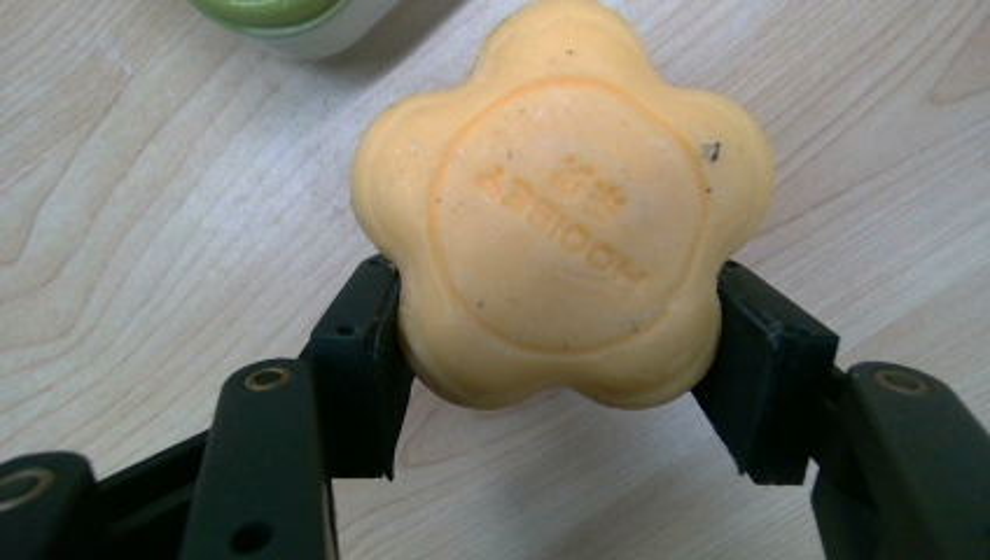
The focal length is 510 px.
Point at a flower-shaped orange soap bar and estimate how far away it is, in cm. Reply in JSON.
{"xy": [561, 190], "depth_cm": 6.8}
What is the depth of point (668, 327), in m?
0.073
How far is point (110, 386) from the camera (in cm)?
15.3
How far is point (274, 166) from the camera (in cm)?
13.9
